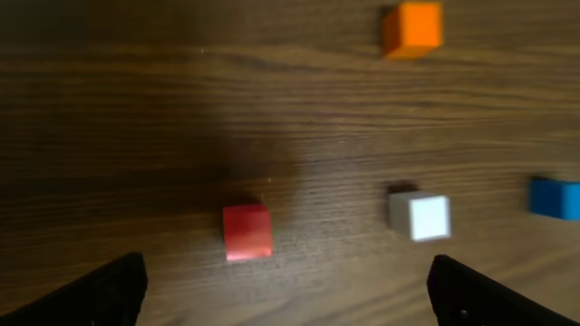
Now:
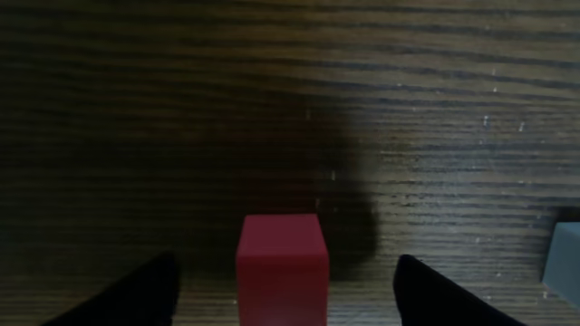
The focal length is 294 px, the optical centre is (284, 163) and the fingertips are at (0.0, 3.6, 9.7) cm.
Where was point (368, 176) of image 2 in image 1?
[288, 178]
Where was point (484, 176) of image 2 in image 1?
[348, 173]
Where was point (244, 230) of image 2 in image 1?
[225, 209]
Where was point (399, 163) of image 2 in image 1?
[303, 170]
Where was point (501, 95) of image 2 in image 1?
[346, 131]
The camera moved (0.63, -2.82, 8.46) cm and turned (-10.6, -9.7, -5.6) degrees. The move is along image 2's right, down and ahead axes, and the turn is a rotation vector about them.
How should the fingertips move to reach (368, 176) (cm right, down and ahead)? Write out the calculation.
Same point in image 1: (288, 178)
Lens distortion: small
Without the rotation = (288, 178) rotated by (10.6, 9.7, 5.6) degrees = (340, 126)
Disparity in y = 126 - 176 = -50 px
Pixels from centre = 126 - 163 = -37 px
Depth = (focal length × move down - pixels from centre × move ahead) / disparity = (294 × (-2.82) - (-37) × 8.46) / (-50) = (-829.08 - (-313.02)) / (-50) = -516.06 / (-50) = 10.3 cm
Right of the camera = (x - centre x) × depth / focal length = (368 - 284) × 10.3 / 294 = 2.9 cm
Down from the camera = (y - centre y) × depth / focal length = (176 - 163) × 10.3 / 294 = 0.5 cm
From the fingertips = (right, down, depth) - fingertips = (2.9, 0.5, 10.3) - (0.0, 3.6, 9.7) = (2.9, -3.1, 0.6) cm
Between the fingers? no
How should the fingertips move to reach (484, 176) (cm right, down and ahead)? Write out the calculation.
Same point in image 1: (348, 173)
Lens distortion: small
Without the rotation = (348, 173) rotated by (10.6, 9.7, 5.6) degrees = (405, 126)
Disparity in x = 405 - 484 = -79 px
Pixels from centre = 405 - 284 = 121 px
Depth = (focal length × move right - pixels from centre × move ahead) / disparity = (294 × 0.63 - 121 × 8.46) / (-79) = (185.22 - 1023.66) / (-79) = -838.44 / (-79) = 10.6 cm
Right of the camera = (x - centre x) × depth / focal length = (484 - 284) × 10.6 / 294 = 7.2 cm
Down from the camera = (y - centre y) × depth / focal length = (176 - 163) × 10.6 / 294 = 0.5 cm
From the fingertips = (right, down, depth) - fingertips = (7.2, 0.5, 10.6) - (0.0, 3.6, 9.7) = (7.2, -3.1, 0.9) cm
Between the fingers? no
